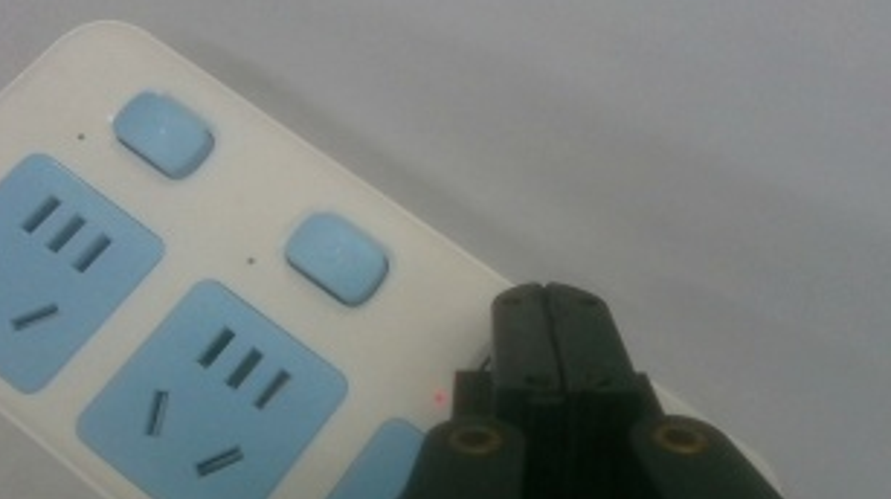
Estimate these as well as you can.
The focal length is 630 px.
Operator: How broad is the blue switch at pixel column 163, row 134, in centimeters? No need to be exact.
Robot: about 1 cm
